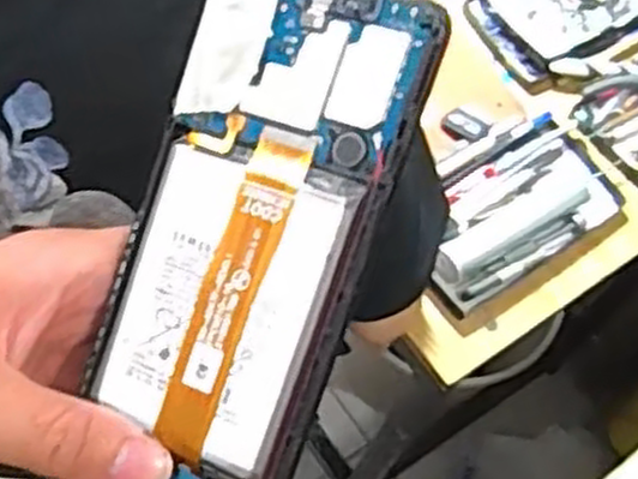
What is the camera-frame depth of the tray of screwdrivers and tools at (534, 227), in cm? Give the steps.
Edges: (431, 278), (591, 163)
Real span across the line of sight ≈ 16.9 cm
Apparent span = √((591 − 431)² + (278 − 163)²) = 197 px
Focal length ≈ 940 px
Depth = focal length × real span ÷ apparent span = 940 × 16.9 ÷ 197 = 80.6 cm
